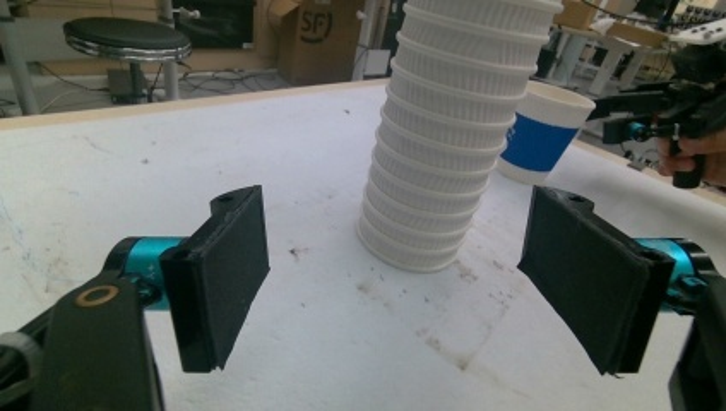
**Tell me which of the single cup located at (x=545, y=136) and the spot at pixel (x=7, y=223) sits nearer to the lens.**
the spot at pixel (x=7, y=223)

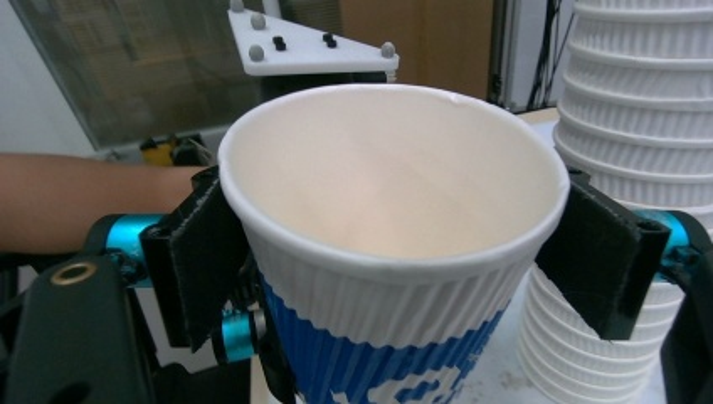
**Tell me which of the spot at pixel (x=708, y=202) and the spot at pixel (x=675, y=217) sits nearer to the lens.**
the spot at pixel (x=675, y=217)

